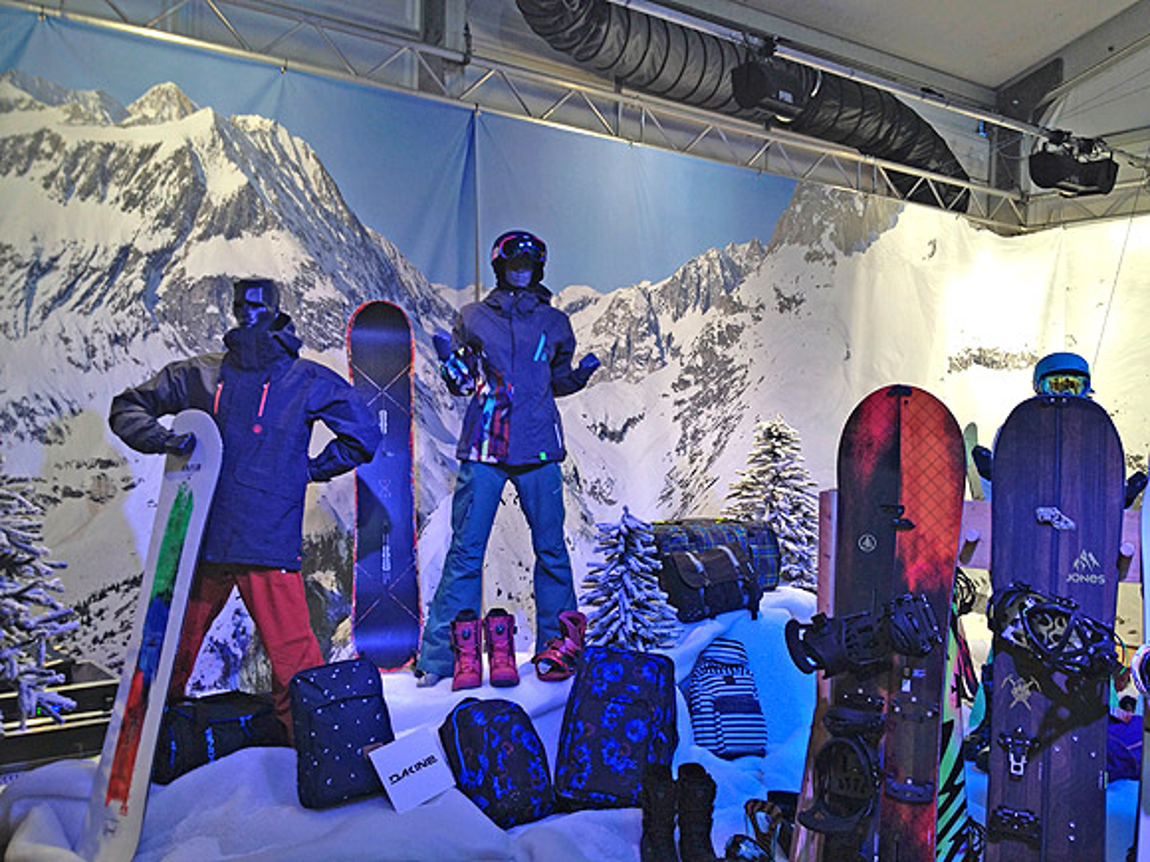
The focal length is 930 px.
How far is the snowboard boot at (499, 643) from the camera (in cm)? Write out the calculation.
Opposite edges: (498, 608), (504, 688)
Real size ≈ 27.2 cm
Apparent size = √((504 − 498)² + (688 − 608)²) = 80 px
Depth = focal length × real size ÷ apparent size = 930 × 27.2 ÷ 80 = 316.2 cm
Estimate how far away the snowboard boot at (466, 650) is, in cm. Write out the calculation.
Opposite edges: (466, 610), (467, 690)
Real size ≈ 27.3 cm
Apparent size = √((467 − 466)² + (690 − 610)²) = 80 px
Depth = focal length × real size ÷ apparent size = 930 × 27.3 ÷ 80 = 317.4 cm
